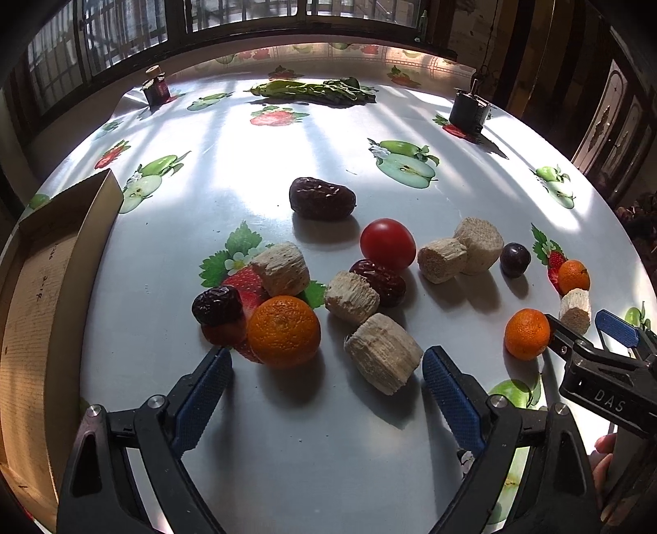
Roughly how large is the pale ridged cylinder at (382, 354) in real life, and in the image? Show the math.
True size ≈ 2.7 cm
Edge pixels: (362, 376), (405, 331)
Size in pixels = sqrt((405 - 362)^2 + (376 - 331)^2) = 62 px
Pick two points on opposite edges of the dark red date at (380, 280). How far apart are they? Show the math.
True size ≈ 3.0 cm
Edge pixels: (362, 259), (400, 302)
Size in pixels = sqrt((400 - 362)^2 + (302 - 259)^2) = 57 px
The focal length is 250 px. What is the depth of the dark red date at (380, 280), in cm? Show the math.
Distance = focal length * true size / size in pixels = 250 * 3.0 / 57 = 13.2 cm
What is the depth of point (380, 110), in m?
0.30
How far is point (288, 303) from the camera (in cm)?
10.7
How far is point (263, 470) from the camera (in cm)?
8.8
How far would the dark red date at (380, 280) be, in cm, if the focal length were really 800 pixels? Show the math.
Distance = focal length * true size / size in pixels = 800 * 3.0 / 57 = 42.1 cm
